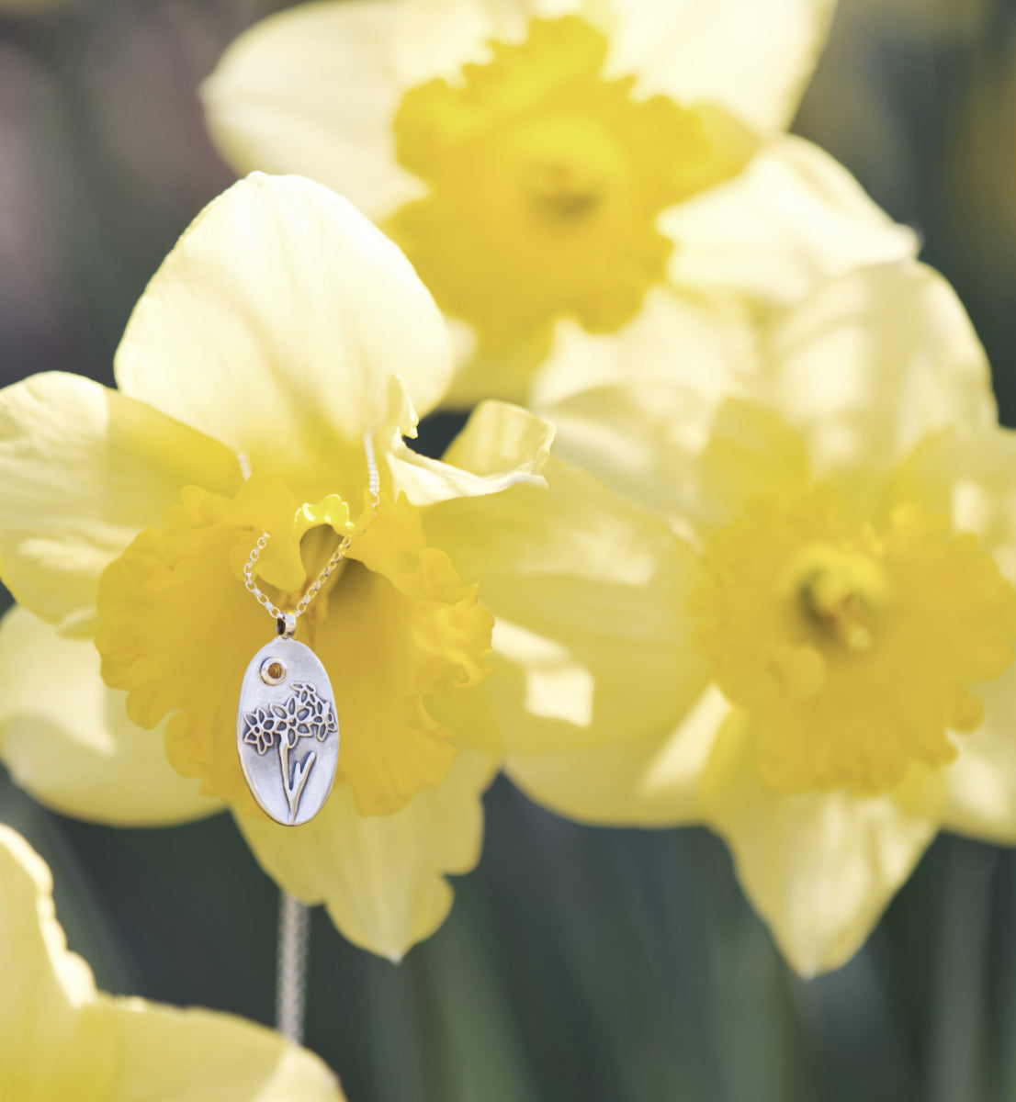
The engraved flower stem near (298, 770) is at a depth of 21.8 cm.
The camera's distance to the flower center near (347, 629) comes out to 24.4 cm.
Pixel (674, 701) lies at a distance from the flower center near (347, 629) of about 4.6 cm.
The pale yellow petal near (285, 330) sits 22.4 cm from the camera.
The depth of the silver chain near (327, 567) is 22.7 cm.
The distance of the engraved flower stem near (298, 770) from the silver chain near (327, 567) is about 2.6 cm.
